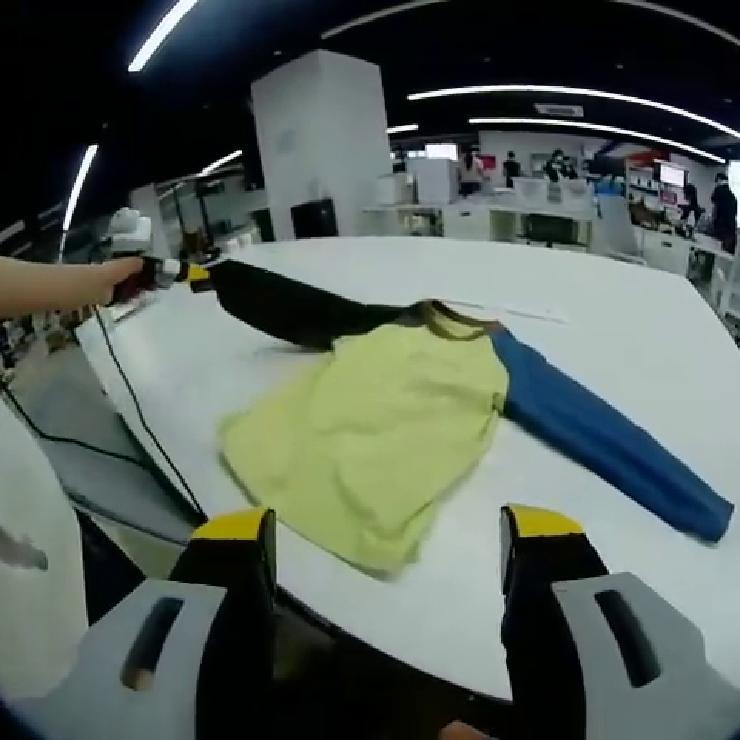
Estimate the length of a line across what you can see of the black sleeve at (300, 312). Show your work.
Real size ≈ 10.0 cm
Endpoints: (292, 343), (308, 285)
Size in pixels = sqrt((308 - 292)^2 + (343 - 285)^2) = 60 px
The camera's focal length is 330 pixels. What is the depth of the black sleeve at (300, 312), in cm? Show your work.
Depth = focal length * real size / size in pixels = 330 * 10.0 / 60 = 55.0 cm
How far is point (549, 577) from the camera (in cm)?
6.1
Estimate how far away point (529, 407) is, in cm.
34.2
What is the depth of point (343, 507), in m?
0.27
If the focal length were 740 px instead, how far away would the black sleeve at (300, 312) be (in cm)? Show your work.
Depth = focal length * real size / size in pixels = 740 * 10.0 / 60 = 123.3 cm
